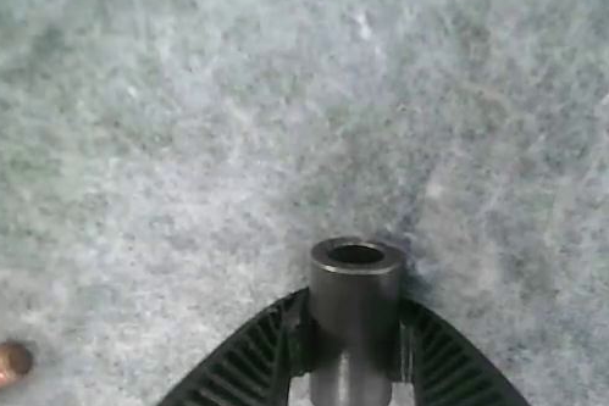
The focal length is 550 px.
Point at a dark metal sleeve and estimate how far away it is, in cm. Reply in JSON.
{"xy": [356, 273], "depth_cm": 10.5}
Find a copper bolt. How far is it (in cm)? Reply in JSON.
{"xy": [9, 361], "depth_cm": 13.0}
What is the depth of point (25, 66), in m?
0.113
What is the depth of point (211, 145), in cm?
11.6
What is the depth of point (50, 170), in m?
0.119
